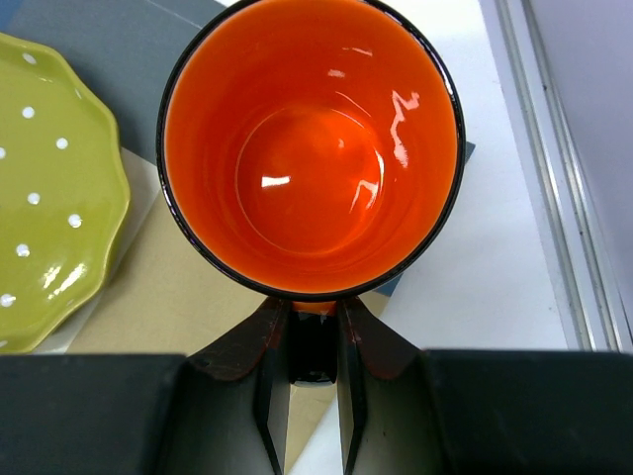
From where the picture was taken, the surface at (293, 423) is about 9.0 inches away.
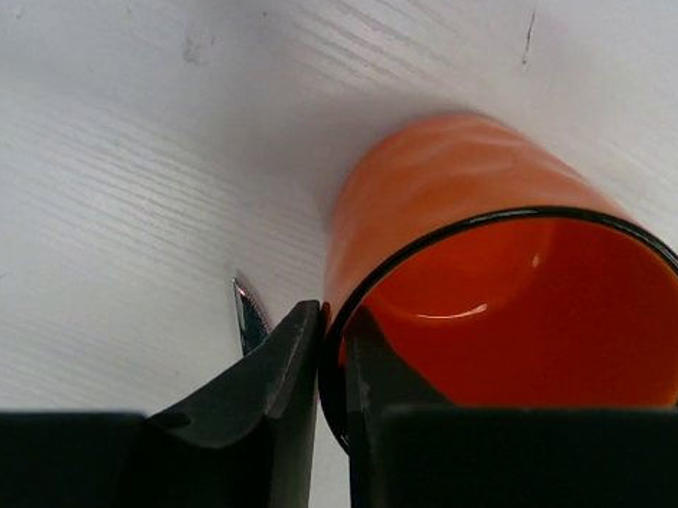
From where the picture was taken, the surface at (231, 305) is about 8.2 inches away.
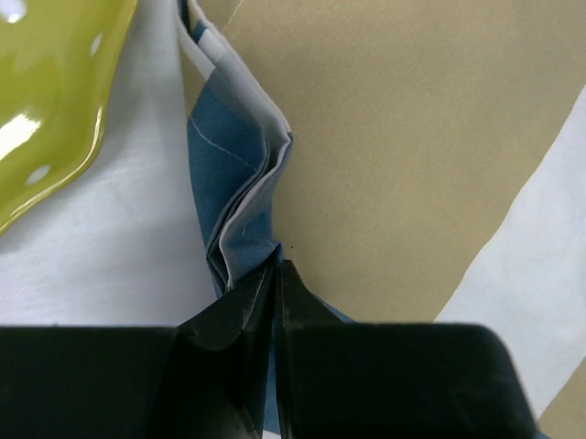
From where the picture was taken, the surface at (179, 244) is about 5.4 inches away.
